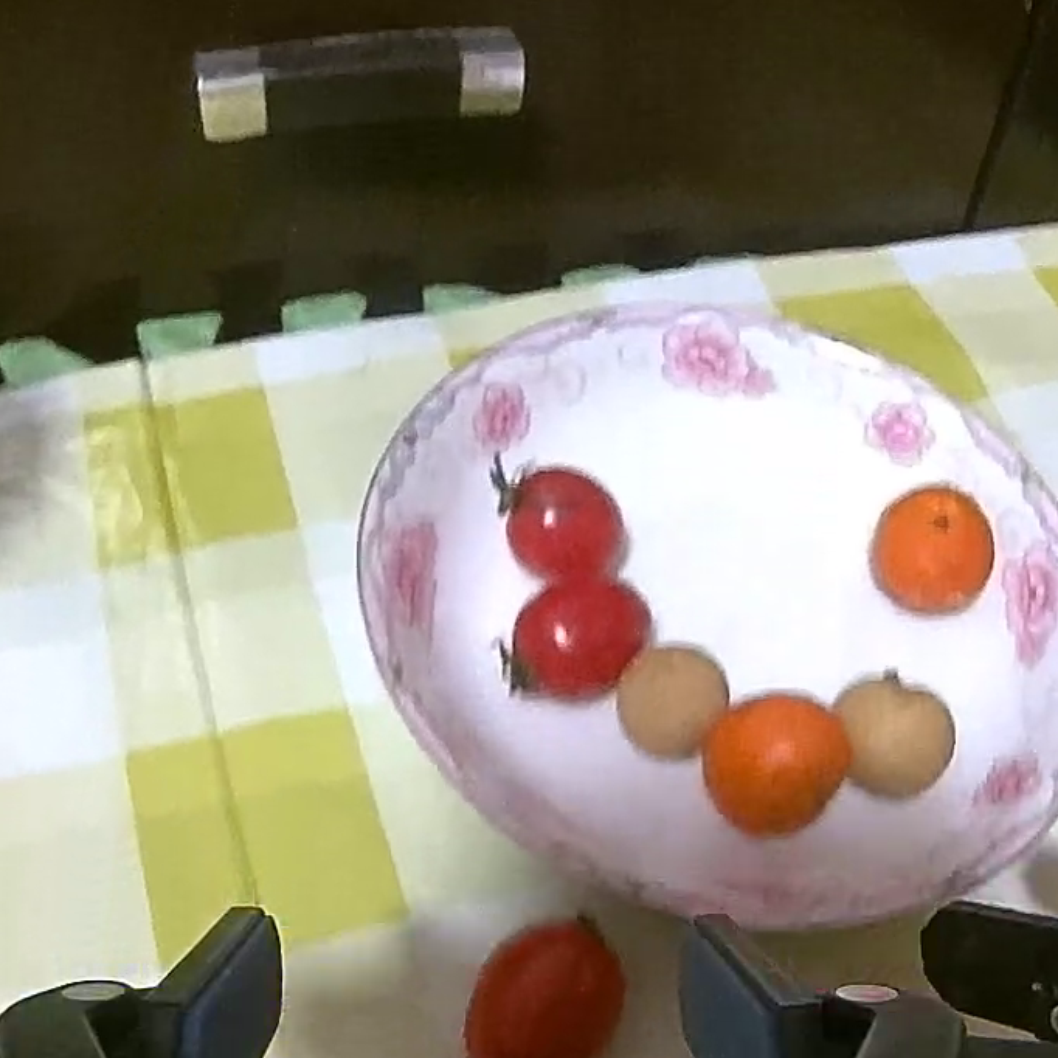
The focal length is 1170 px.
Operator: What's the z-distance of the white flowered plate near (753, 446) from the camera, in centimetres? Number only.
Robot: 31.6
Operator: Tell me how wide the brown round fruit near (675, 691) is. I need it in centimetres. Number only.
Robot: 2.2
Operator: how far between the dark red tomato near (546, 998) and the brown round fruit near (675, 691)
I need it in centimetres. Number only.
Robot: 7.4
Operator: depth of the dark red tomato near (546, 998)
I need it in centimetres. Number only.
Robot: 21.5
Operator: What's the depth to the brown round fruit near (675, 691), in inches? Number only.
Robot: 9.9
